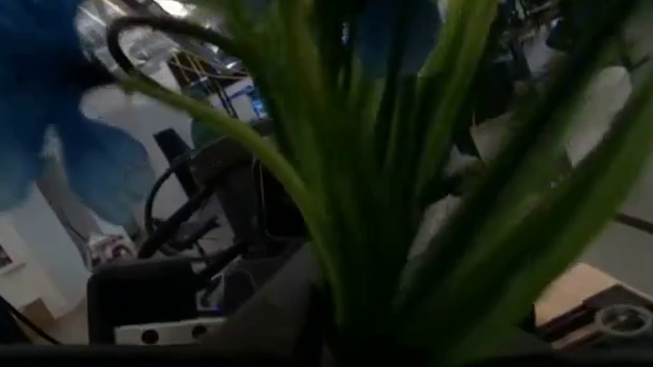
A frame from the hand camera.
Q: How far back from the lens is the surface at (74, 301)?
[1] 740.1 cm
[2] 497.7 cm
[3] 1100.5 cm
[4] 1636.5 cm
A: [2] 497.7 cm
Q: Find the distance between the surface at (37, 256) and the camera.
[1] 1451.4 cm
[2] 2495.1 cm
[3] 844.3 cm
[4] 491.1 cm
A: [4] 491.1 cm
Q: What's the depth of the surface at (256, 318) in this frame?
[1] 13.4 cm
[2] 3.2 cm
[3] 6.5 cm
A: [3] 6.5 cm
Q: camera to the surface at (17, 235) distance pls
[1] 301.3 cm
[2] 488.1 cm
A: [2] 488.1 cm
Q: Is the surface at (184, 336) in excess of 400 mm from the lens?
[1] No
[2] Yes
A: [1] No
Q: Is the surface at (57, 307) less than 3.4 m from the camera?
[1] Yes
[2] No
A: [2] No
